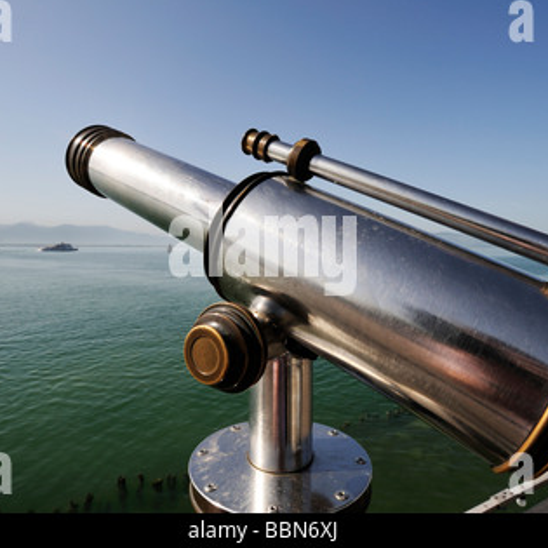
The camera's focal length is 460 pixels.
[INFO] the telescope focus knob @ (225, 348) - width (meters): 0.099
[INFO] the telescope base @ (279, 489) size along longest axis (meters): 0.220
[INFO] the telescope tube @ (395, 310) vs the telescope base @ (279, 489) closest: telescope tube
